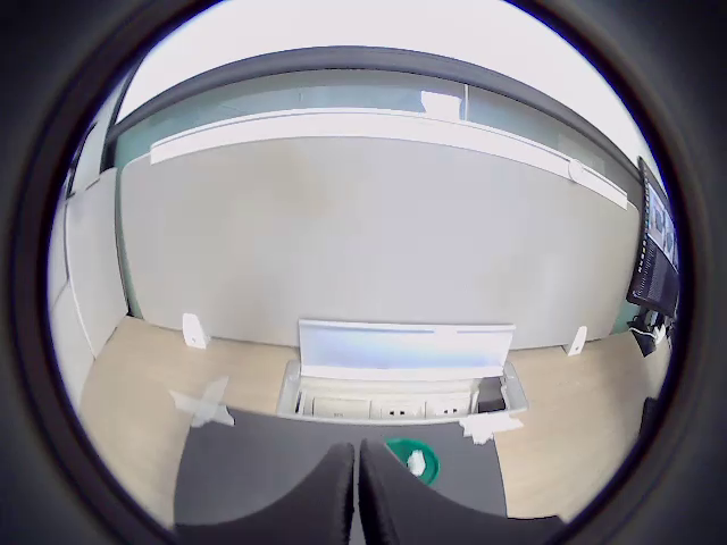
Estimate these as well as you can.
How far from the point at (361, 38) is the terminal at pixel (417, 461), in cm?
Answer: 49.1
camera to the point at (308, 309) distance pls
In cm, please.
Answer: 43.3
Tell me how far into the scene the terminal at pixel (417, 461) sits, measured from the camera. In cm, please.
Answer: 30.0
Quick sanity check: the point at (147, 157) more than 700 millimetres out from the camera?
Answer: no
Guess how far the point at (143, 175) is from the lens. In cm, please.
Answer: 32.0
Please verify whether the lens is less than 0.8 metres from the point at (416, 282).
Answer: yes
